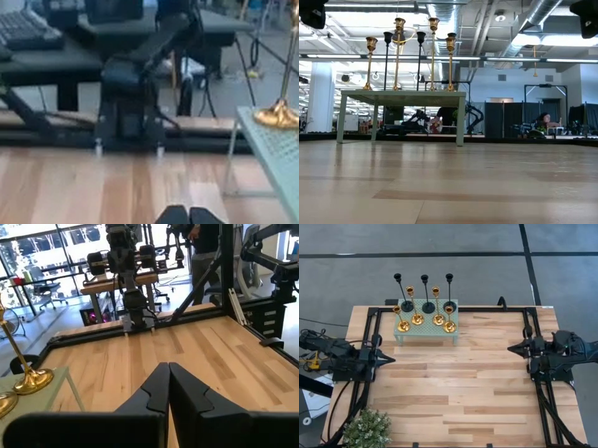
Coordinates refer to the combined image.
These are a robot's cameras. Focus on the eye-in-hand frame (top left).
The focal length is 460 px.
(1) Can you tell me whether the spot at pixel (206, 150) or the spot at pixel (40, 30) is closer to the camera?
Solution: spot at pixel (206, 150)
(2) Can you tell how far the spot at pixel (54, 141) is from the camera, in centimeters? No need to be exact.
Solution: 79
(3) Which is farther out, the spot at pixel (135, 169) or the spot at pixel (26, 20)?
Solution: spot at pixel (26, 20)
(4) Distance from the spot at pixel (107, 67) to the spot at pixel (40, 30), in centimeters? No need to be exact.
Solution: 55
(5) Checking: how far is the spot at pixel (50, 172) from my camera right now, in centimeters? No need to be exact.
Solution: 71
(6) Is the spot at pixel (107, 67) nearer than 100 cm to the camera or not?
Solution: yep
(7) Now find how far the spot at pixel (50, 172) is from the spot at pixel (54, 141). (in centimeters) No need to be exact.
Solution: 9
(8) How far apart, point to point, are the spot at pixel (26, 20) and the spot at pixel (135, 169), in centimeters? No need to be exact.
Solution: 79
